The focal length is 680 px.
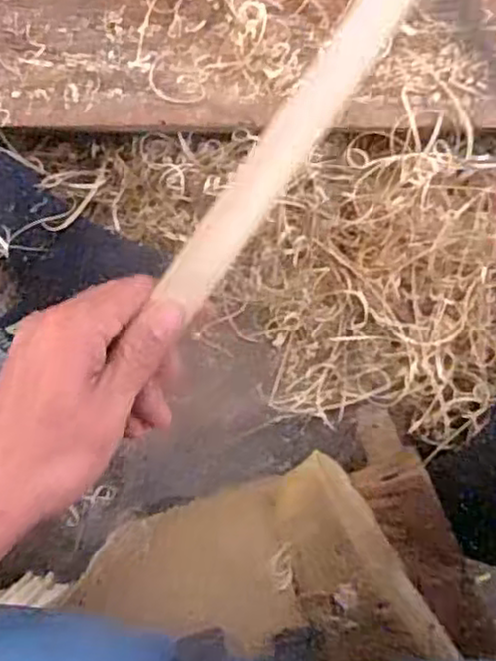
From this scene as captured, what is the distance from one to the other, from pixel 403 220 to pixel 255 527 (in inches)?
9.20

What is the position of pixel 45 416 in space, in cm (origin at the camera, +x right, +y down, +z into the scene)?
(-8.3, 3.3, 28.6)

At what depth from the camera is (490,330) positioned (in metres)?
0.534

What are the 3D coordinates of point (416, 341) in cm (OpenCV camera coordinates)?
(12.8, 0.6, 53.5)

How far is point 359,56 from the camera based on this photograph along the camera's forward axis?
0.290 metres

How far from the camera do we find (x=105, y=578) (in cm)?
47.2

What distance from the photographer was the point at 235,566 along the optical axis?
1.494 ft

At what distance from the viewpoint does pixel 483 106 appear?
455 mm

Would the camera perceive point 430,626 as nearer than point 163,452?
Yes

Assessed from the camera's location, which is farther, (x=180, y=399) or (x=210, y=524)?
(x=180, y=399)

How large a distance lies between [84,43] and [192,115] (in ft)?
0.309

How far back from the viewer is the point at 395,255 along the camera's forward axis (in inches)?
20.11

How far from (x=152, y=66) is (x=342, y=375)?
0.914ft

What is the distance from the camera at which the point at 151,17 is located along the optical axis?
17.57 inches

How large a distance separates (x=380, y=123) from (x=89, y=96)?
8.17 inches

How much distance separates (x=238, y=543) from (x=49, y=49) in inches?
14.06

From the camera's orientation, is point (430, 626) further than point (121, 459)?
No

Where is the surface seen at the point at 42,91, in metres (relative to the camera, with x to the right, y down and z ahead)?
(-0.148, -0.172, 0.462)

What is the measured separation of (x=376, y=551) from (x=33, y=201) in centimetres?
32.4

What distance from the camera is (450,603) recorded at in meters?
0.464

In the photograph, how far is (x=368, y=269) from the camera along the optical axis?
1.702 ft
